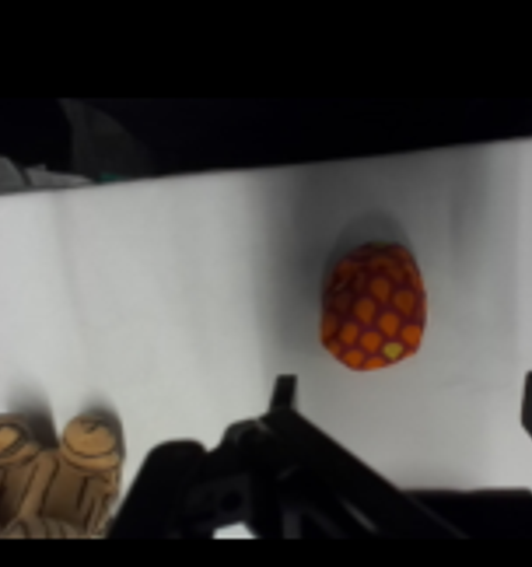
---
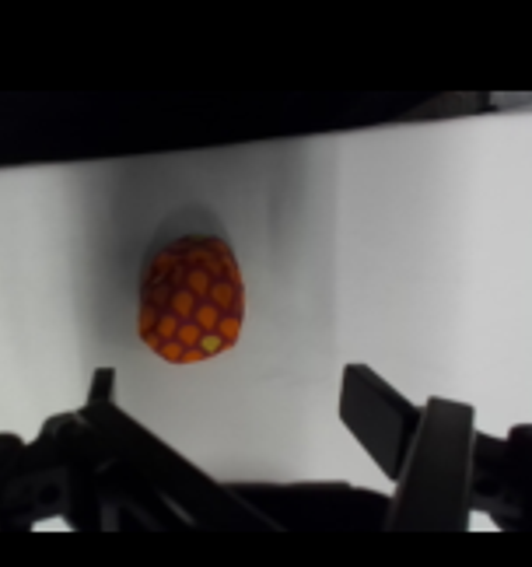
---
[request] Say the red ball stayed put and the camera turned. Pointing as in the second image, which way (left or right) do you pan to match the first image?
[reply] left
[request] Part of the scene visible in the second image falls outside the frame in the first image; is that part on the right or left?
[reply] right
